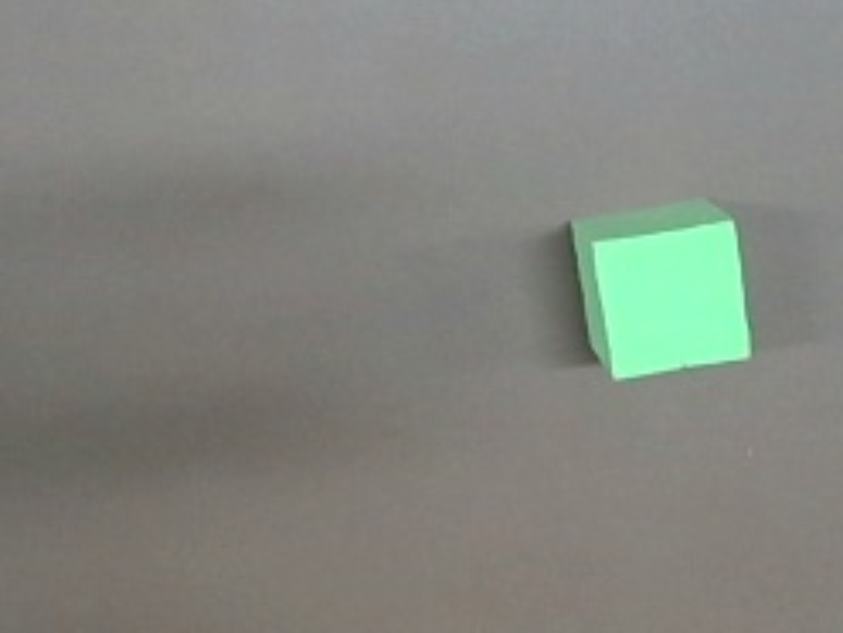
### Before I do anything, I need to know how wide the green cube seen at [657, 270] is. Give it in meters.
0.064 m

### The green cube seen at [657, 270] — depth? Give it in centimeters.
53.9 cm

